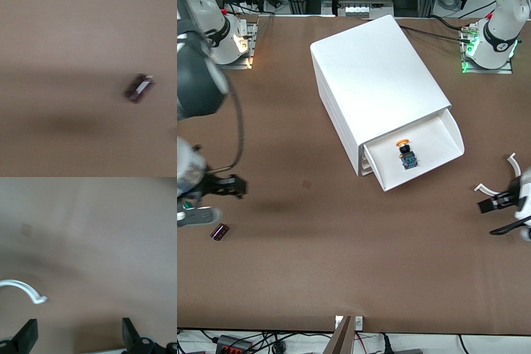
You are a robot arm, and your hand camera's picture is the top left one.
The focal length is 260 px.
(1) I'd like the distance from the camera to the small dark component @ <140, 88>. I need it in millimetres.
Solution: 467mm.
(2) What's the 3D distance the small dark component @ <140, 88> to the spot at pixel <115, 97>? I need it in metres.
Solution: 0.052m.
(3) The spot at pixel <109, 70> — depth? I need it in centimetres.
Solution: 48.7cm.
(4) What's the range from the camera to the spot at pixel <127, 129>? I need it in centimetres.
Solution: 50.4cm.
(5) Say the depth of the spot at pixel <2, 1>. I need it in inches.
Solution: 18.4in.
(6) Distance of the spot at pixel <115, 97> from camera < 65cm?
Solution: Yes.
